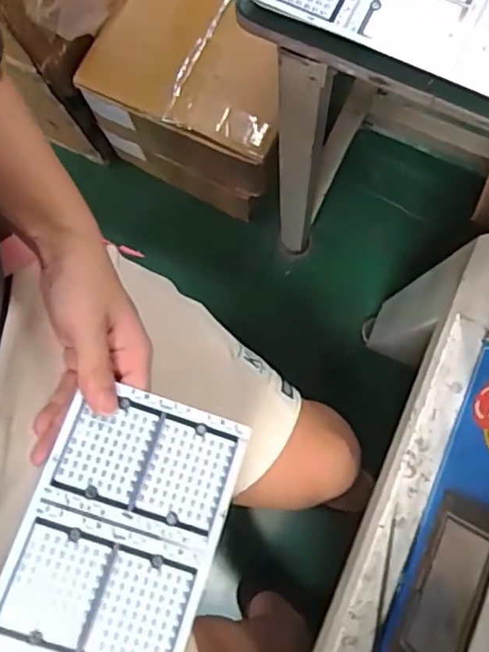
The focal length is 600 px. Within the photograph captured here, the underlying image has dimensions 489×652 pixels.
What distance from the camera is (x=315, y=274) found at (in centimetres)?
113.9

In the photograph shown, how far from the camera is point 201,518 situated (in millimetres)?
397

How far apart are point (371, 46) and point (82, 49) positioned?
615 millimetres

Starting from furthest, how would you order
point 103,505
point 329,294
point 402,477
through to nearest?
point 329,294, point 402,477, point 103,505

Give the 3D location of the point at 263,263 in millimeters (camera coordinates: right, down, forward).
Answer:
(37, -125, 1160)

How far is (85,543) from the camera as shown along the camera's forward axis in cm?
38.7

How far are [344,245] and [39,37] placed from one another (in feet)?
2.121

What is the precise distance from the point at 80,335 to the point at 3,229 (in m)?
0.186

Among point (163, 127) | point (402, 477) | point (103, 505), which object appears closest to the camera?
point (103, 505)

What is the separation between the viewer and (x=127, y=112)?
89.0cm

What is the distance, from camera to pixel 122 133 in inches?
39.00

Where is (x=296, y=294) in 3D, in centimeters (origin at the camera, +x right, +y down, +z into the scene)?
(9.9, -6.3, 114.2)

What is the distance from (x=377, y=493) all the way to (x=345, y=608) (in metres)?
0.094

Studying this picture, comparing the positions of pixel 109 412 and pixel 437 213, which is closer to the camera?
pixel 109 412

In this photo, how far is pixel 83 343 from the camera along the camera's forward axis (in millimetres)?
389

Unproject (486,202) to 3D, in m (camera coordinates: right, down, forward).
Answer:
(0.353, -0.181, 0.851)

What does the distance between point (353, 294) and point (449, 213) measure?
25.4 cm

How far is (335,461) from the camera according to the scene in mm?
583

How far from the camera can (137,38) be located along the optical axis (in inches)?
34.69

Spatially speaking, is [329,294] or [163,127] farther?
[329,294]

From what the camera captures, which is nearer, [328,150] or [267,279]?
[328,150]

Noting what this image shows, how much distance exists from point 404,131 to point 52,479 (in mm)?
977

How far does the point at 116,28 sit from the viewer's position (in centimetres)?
88.7
